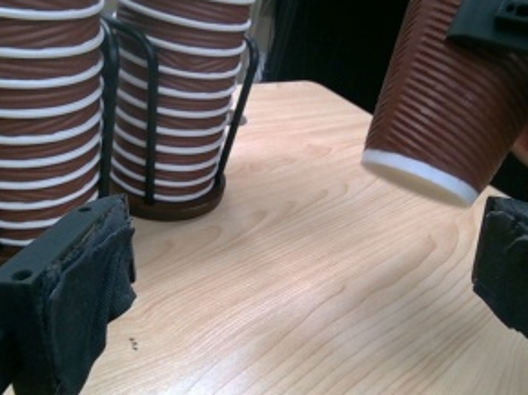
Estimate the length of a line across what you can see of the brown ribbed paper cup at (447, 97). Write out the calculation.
Real span ~ 6.7 cm
Edge pixels: (390, 63), (515, 138)
Span in the image = sqrt((515 - 390)**2 + (138 - 63)**2) = 146 px
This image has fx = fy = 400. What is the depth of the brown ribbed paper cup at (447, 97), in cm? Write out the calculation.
Depth = focal length * real span / span in the image = 400 * 6.7 / 146 = 18.4 cm
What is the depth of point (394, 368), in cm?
24.3
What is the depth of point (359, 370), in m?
0.236
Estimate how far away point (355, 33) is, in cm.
145.8
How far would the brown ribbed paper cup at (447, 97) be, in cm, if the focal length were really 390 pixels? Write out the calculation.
Depth = focal length * real span / span in the image = 390 * 6.7 / 146 = 17.9 cm
